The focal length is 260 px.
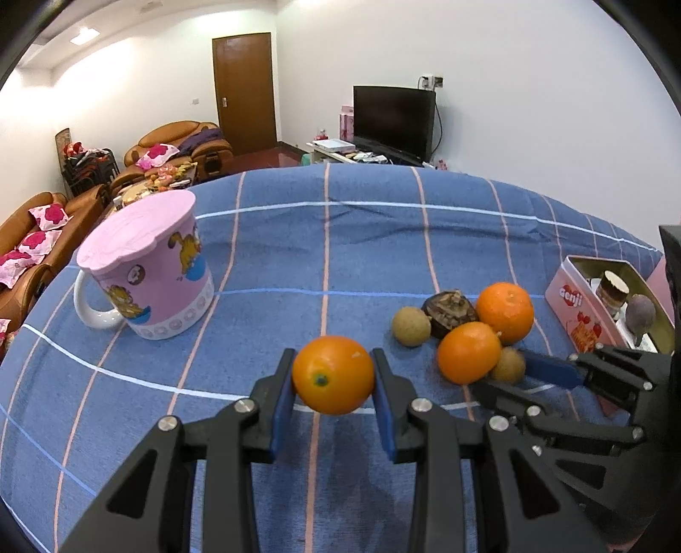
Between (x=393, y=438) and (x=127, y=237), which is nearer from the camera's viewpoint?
(x=393, y=438)

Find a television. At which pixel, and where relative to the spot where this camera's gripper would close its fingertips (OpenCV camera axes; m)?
(394,119), offset (0.389, -1.117, 1.226)

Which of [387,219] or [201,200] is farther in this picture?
[201,200]

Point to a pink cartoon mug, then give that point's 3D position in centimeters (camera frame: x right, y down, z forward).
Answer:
(145,272), at (-11.4, -1.1, 12.8)

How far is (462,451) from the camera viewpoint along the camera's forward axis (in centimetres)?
6.3

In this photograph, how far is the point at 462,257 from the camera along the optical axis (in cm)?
21.8

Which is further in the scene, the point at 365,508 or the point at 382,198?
the point at 382,198

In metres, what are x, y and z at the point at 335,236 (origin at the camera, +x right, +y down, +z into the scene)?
(0.002, -0.049, 0.229)

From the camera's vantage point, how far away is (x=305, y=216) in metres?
0.232

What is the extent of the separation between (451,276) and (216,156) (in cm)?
307.1

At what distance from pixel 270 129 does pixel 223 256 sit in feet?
13.815

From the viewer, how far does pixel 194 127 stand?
8.565 feet

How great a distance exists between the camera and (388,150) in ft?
4.955

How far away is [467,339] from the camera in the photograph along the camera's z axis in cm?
13.4

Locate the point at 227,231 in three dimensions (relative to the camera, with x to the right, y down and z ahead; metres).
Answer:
(-0.103, -0.059, 0.237)

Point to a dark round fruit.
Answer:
[641, 315]

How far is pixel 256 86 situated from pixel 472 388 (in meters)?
4.354

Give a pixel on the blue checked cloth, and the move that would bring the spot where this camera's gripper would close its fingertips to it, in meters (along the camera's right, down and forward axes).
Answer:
[324,255], offset (-0.007, -0.065, 0.092)

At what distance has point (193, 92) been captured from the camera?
8.188ft

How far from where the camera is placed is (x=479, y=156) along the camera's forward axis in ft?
3.623

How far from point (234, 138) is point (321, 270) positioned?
4120 mm
